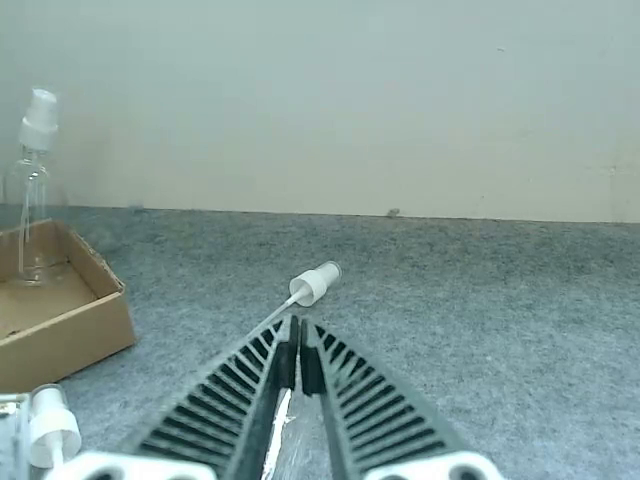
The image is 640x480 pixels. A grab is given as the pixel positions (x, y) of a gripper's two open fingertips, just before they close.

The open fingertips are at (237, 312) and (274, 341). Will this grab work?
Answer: No

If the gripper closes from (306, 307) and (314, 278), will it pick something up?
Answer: No

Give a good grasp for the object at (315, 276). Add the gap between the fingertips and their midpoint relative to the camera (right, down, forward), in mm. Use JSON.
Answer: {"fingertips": [[281, 321], [343, 263]], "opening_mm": 83, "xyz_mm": [-12, 36, 334]}

